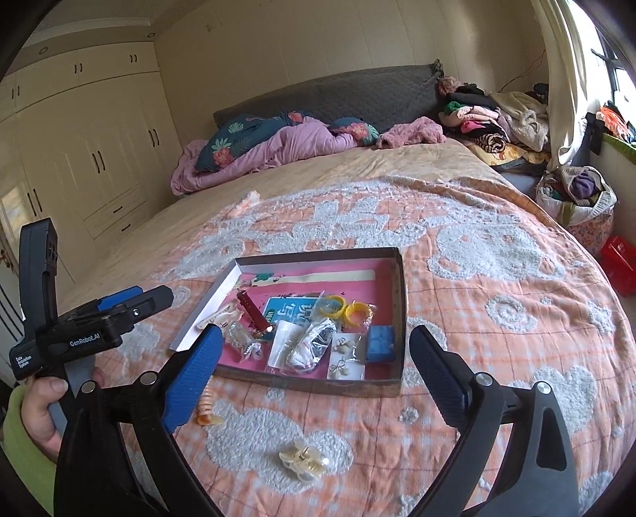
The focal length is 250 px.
The point at 356,179 or the point at 312,145, farther from camera?

point at 312,145

Compare the depth of the point at 449,348 and the point at 338,172. Which is farther?

point at 338,172

Has the point at 305,400 got more than 9.9 cm of space between it and the camera?

Yes.

Tell me the depth offset from the point at 352,301 to the point at 398,130. Answer in centimeters. Digits only.

93.4

